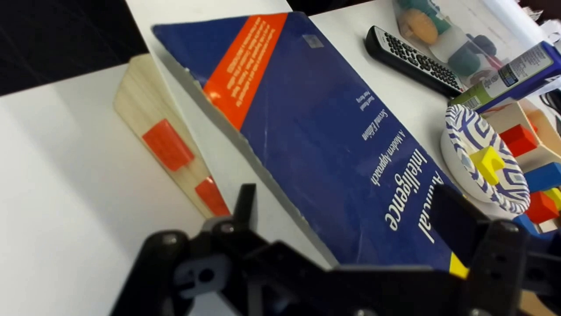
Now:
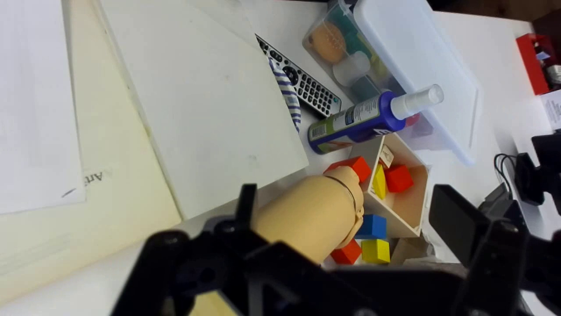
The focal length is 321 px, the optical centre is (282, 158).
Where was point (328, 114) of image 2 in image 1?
[459, 89]
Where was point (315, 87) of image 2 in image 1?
[440, 68]
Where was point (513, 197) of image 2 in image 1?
out of view
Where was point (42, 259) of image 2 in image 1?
hidden
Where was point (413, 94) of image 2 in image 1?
out of view
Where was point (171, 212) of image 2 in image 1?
hidden
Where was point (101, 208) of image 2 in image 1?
hidden
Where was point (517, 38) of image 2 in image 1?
out of view
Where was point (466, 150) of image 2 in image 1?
out of view
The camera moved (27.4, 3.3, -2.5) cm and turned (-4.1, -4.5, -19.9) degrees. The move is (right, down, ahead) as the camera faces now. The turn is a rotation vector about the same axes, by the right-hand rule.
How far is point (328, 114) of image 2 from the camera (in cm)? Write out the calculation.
Match in image 1: (459, 89)
Lens distortion: small
Without the rotation = (459, 89) rotated by (4.1, 4.5, 19.9) degrees = (513, 134)
Disparity in x = 513 − 328 = 185 px
Pixels from centre = 513 − 282 = 231 px
Depth = (focal length × move right − pixels from centre × move ahead) / disparity = (321 × 27.4 − 231 × (-2.5)) / 185 = (8795.4 − (-577.5)) / 185 = 9372.9 / 185 = 50.7 cm
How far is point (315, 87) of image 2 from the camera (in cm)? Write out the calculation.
Match in image 1: (440, 68)
Lens distortion: small
Without the rotation = (440, 68) rotated by (4.1, 4.5, 19.9) degrees = (502, 106)
Disparity in x = 502 − 315 = 187 px
Pixels from centre = 502 − 282 = 220 px
Depth = (focal length × move right − pixels from centre × move ahead) / disparity = (321 × 27.4 − 220 × (-2.5)) / 187 = (8795.4 − (-550)) / 187 = 9345.4 / 187 = 50.0 cm
